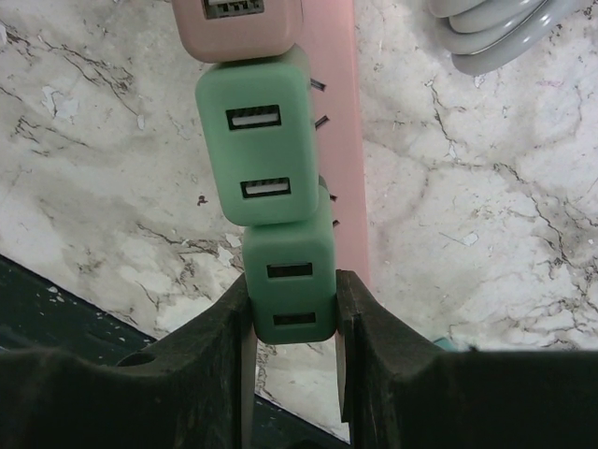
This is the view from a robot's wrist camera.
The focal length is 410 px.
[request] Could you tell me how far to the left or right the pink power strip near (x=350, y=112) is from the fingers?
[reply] Something like 0.019 m right.
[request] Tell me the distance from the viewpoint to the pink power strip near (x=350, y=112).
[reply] It's about 0.139 m away.
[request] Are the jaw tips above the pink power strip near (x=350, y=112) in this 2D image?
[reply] No.
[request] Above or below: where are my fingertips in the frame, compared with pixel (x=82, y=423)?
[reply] The fingertips appear above pixel (x=82, y=423) in the frame.
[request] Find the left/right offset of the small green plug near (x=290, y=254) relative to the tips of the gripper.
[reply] Roughly 0.001 m left.
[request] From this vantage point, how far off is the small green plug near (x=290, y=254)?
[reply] Roughly 0.113 m.
